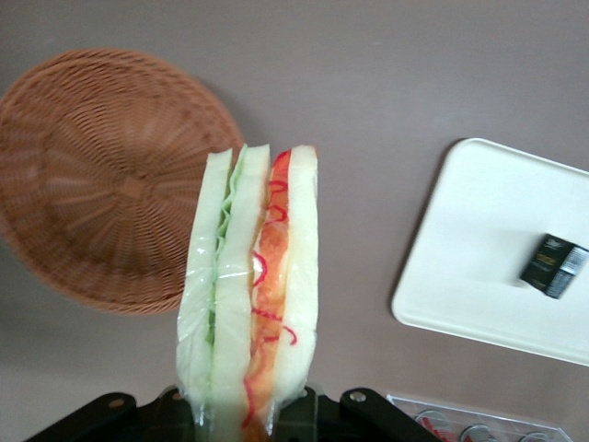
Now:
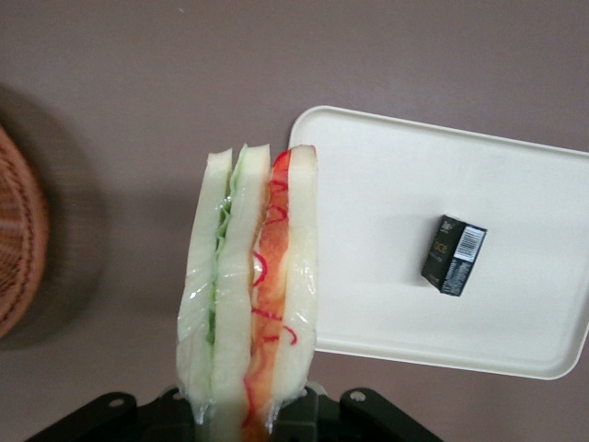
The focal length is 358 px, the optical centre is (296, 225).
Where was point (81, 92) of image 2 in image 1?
[281, 101]
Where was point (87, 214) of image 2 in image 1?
hidden
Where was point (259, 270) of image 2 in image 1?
moved
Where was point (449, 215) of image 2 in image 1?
[554, 235]
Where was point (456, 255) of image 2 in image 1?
[562, 268]
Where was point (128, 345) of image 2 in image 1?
hidden
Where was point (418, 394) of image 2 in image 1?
[494, 370]
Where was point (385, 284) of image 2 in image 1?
[489, 283]
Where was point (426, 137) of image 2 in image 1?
[548, 171]
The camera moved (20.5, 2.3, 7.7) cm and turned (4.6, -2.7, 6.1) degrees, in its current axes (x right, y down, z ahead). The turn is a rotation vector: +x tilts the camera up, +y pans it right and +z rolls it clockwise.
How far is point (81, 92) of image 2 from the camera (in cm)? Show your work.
Match in image 1: (281, 101)
Lens distortion: small
With the camera's turn undone = (281, 101) rotated by (-4.6, 2.7, -6.1) degrees = (287, 134)
Parallax in x = 287 - 81 = 206 px
Pixels from centre = 287 - 296 = -9 px
Depth = (focal length · move right - pixels from centre · move ahead) / parallax = (358 · 20.5 - (-9) · 7.7) / 206 = (7339 - (-69.3)) / 206 = 7408.3 / 206 = 36.0 cm
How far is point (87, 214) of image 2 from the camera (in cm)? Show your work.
Match in image 1: hidden, so can't triangulate
Estimated depth ≈ 38.0 cm
